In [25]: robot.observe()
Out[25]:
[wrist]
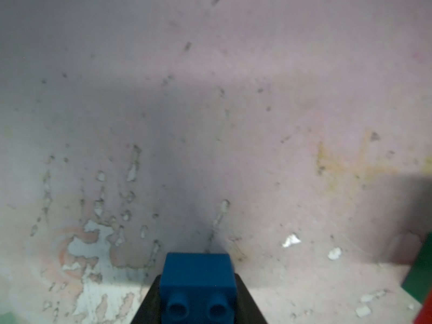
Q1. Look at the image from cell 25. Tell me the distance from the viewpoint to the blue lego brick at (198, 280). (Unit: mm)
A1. Approximately 73 millimeters.

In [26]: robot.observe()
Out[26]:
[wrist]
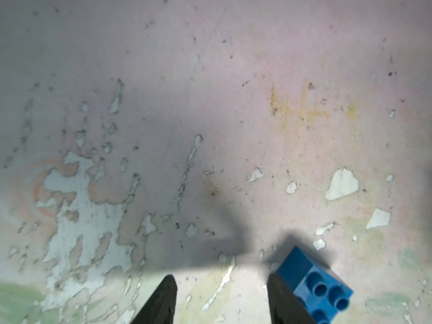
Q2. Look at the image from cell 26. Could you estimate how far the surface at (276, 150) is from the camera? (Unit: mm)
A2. Approximately 101 millimeters.

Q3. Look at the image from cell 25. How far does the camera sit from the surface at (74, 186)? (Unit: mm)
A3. Approximately 77 millimeters.

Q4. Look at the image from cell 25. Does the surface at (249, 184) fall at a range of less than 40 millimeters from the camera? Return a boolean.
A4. False

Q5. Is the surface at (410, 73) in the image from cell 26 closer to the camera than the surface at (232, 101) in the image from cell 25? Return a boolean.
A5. False

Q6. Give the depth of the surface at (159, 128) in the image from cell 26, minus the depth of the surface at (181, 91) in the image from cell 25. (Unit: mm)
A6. 23 millimeters.

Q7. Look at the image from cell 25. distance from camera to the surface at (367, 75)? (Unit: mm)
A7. Approximately 77 millimeters.

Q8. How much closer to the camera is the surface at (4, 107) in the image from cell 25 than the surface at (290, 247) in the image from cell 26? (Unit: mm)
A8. 40 millimeters.

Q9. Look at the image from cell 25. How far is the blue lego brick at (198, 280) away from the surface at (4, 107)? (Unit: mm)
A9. Approximately 106 millimeters.

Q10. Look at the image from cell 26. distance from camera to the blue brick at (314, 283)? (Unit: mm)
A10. Approximately 89 millimeters.

